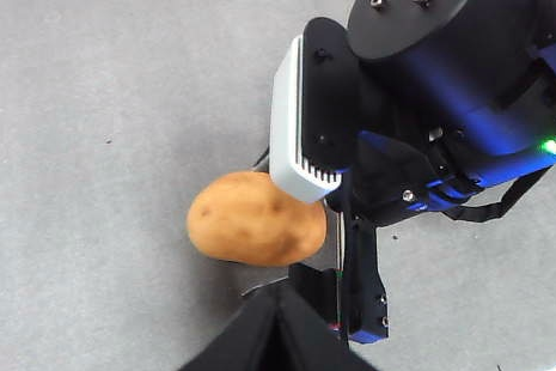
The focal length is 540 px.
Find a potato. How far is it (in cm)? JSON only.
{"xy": [244, 220], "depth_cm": 30.0}
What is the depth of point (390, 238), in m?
0.39
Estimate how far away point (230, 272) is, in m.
0.38
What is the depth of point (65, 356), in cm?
35.9
